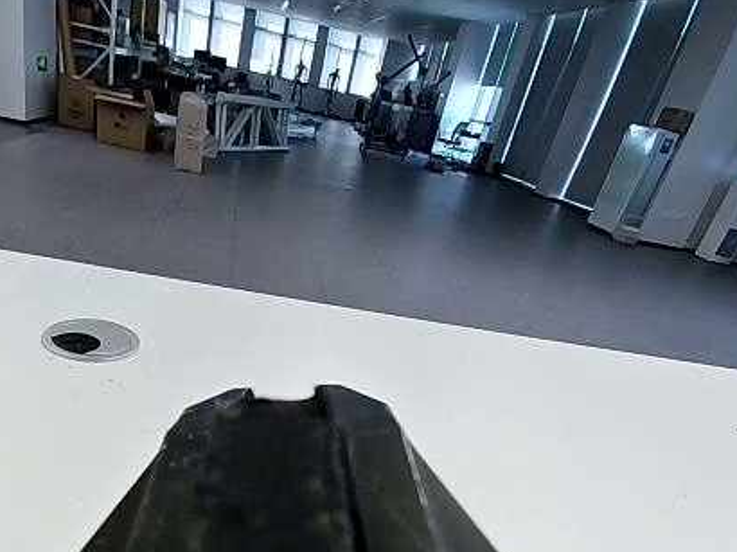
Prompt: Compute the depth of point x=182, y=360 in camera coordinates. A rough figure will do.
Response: Roughly 13 inches.

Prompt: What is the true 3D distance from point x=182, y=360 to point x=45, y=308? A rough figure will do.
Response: Roughly 4 inches.

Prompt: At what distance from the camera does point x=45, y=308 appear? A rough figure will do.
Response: Roughly 13 inches.

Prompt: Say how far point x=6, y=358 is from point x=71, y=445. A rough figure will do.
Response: Roughly 3 inches.

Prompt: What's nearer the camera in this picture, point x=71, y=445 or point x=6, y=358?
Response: Point x=71, y=445.

